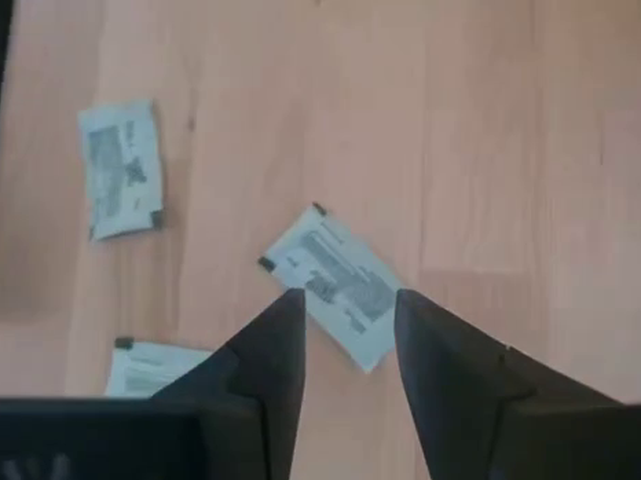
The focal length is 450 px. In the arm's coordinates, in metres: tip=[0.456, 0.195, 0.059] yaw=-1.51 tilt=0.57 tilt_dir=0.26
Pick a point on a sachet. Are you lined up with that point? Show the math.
Sachet: at (334, 286)
Spot straight below the gripper: (354, 325)
Error right in the picture ≈ -0.007 m
Error up in the picture ≈ 0.014 m
Picture right, in the arm's axes = (cos(yaw), sin(yaw)) = (cos(-1.51), sin(-1.51)) = (0.061, -0.998)
Picture up, in the arm's axes = (-sin(yaw), cos(yaw)) = (0.998, 0.061)
Move = error right × picture right + error up × picture up = -0.007 × (0.061, -0.998) + 0.014 × (0.998, 0.061) = (0.014, 0.008) m
New position = tip + move = (0.456, 0.195) + (0.014, 0.008) = (0.470, 0.203) m
Distance to move = √(0.014² + 0.008²) = 0.016 m
Lined up (within 0.02 m)? 0.016 < 0.02, so yes
